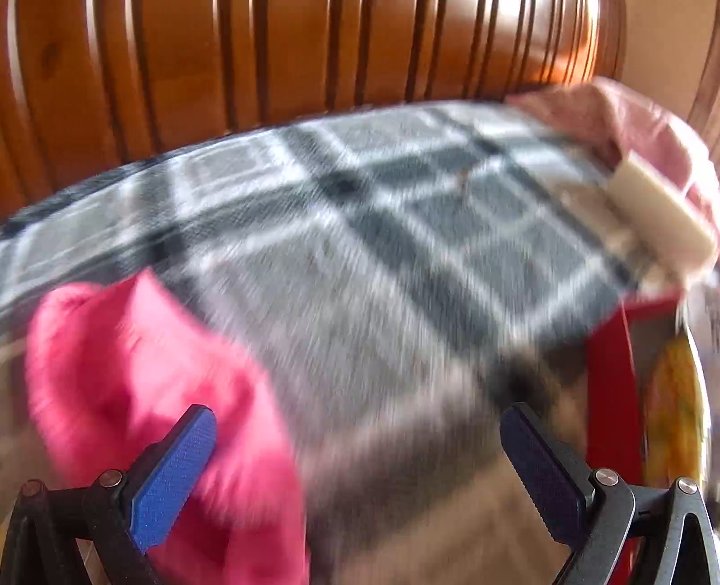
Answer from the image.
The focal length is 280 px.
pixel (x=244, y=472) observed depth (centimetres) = 10
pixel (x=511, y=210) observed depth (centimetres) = 23
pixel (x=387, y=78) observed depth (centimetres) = 31
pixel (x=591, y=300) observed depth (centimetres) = 17
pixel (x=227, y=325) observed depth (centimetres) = 14
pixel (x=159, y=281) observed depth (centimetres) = 16
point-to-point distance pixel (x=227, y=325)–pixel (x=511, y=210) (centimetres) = 24
